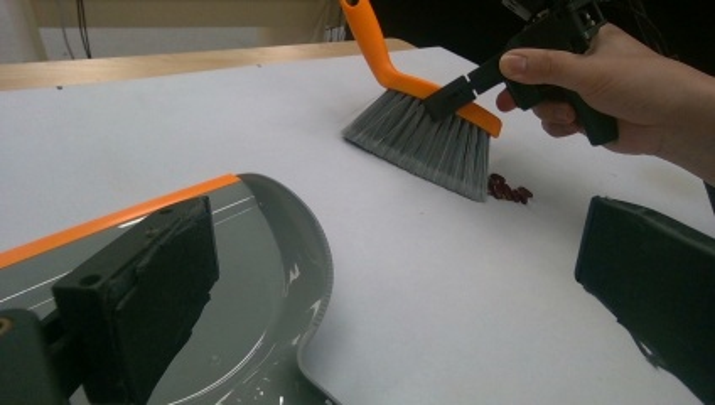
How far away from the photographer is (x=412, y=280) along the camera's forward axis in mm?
235

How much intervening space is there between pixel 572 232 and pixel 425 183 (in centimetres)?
13.4

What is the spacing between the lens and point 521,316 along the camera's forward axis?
0.757ft

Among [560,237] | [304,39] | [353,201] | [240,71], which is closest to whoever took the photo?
[353,201]

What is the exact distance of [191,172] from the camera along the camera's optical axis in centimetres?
26.7

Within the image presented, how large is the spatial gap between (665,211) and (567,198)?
0.389ft

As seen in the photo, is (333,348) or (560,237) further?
(560,237)

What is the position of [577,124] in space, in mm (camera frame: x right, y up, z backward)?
(183, 65, -302)

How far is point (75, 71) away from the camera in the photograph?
36.2 cm

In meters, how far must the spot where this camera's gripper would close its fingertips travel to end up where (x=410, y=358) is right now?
0.116

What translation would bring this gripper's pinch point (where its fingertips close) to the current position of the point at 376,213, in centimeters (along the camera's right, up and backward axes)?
(0.5, -0.6, -16.7)

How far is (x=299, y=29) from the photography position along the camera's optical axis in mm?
1721

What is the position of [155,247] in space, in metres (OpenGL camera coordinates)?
(-0.037, -0.008, -0.066)

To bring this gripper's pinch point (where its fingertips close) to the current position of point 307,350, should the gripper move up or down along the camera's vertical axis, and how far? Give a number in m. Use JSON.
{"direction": "down", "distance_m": 0.072}

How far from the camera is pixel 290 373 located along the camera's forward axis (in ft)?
0.469

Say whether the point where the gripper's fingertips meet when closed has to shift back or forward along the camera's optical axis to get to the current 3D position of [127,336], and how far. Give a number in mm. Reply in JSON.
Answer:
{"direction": "back", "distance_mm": 53}

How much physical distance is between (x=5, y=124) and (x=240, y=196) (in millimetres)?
182

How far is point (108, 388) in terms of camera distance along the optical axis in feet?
0.191

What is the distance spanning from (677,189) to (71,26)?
5.335 ft

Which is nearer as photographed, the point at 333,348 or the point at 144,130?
the point at 333,348

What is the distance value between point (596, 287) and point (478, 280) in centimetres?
15.8

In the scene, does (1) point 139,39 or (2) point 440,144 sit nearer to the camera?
(2) point 440,144

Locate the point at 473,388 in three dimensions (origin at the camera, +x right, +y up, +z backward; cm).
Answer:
(5.9, -9.6, -18.7)

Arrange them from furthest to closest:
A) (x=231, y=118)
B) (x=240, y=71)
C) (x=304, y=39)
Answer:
(x=304, y=39) → (x=240, y=71) → (x=231, y=118)

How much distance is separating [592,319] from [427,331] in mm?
122

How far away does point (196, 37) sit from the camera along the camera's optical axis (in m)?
1.451

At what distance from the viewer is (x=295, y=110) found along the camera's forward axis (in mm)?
377
